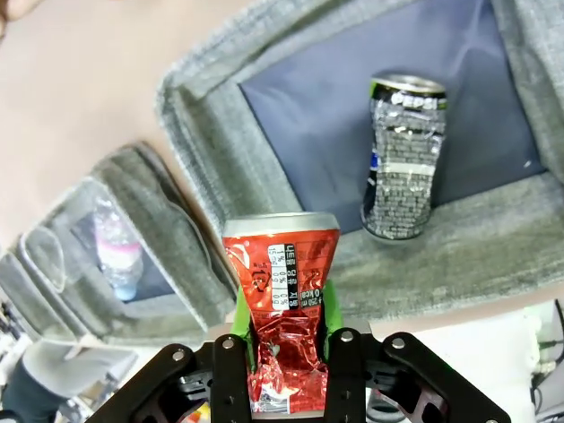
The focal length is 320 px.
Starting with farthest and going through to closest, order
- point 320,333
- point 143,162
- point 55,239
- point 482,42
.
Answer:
point 55,239, point 143,162, point 482,42, point 320,333

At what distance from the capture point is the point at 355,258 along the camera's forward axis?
286 mm

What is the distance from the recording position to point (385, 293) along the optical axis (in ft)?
0.769

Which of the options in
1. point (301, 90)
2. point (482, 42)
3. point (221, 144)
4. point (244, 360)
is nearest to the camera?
point (244, 360)

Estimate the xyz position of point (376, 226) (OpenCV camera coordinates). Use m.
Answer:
(0.067, 0.010, 0.227)

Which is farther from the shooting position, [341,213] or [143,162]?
[143,162]

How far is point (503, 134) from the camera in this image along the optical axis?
203 millimetres

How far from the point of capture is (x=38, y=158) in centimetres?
40.3

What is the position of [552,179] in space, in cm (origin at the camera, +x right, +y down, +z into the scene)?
(21.4, -2.7, 19.5)

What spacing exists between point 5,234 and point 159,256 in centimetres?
62.7

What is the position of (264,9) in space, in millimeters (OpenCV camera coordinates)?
(-10, -115, 163)

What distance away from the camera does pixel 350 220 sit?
283 mm

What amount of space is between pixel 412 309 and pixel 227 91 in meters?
0.217

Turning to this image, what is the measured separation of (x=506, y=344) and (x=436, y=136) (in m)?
0.370

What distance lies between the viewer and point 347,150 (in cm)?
25.4

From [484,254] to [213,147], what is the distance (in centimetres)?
22.8

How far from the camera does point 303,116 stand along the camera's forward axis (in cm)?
25.1

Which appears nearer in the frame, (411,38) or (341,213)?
(411,38)

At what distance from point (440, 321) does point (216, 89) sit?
31.9cm

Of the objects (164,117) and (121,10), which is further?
(121,10)

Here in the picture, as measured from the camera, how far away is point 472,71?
0.627 feet

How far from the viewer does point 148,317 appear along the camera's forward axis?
47.3cm

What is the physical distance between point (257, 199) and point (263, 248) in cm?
17.8
